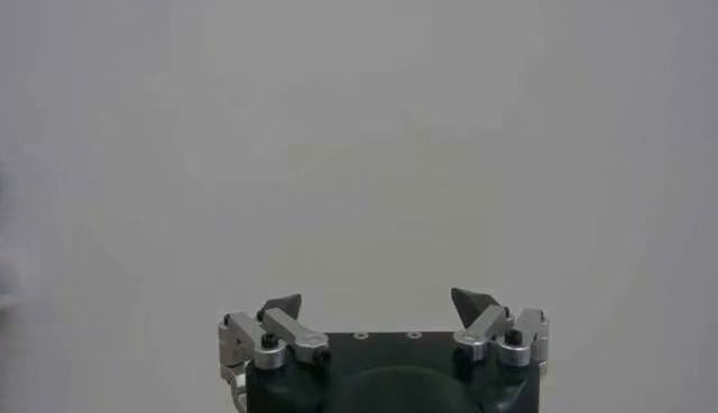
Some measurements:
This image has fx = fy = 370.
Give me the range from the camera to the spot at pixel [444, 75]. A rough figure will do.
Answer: 24 in.
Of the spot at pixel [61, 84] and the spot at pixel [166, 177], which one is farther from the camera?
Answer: The spot at pixel [61, 84].
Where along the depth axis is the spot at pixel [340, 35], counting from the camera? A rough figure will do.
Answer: 27 in.
